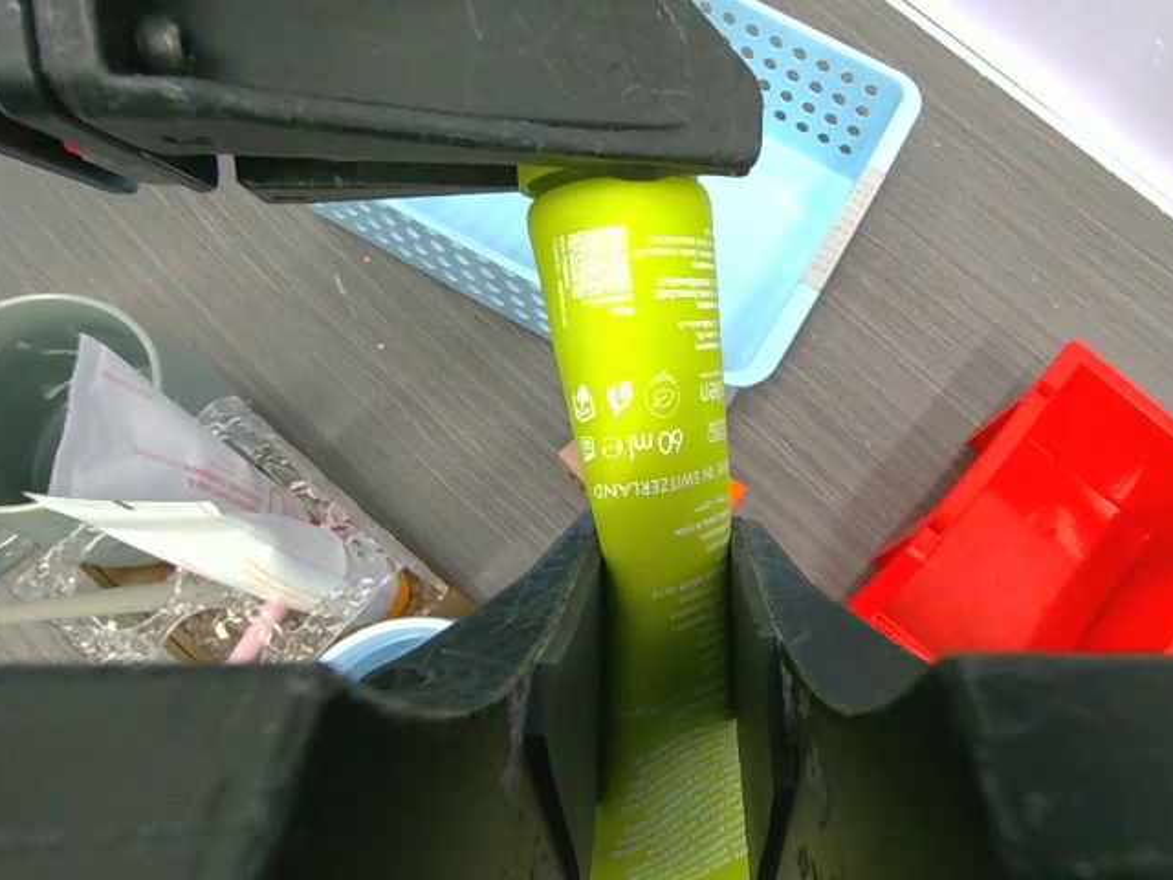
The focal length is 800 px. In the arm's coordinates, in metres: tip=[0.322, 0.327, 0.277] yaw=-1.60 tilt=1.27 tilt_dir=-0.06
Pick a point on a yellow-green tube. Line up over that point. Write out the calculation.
Yellow-green tube: at (618, 230)
Spot straight below the gripper: (668, 532)
Offset right in the image ≈ -0.011 m
Offset up in the image ≈ 0.030 m
Image right, in the arm's axes = (cos(yaw), sin(yaw)) = (cos(-1.60), sin(-1.60)) = (-0.029, -1.000)
Image up, in the arm's axes = (-sin(yaw), cos(yaw)) = (1.000, -0.029)
Move = offset right × image right + offset up × image up = -0.011 × (-0.029, -1.000) + 0.030 × (1.000, -0.029) = (0.030, 0.010) m
New position = tip + move = (0.322, 0.327) + (0.030, 0.010) = (0.352, 0.337) m
Distance to move = √(0.030² + 0.010²) = 0.032 m
Lined up already (within 0.02 m)? 0.032 ≥ 0.02, so no
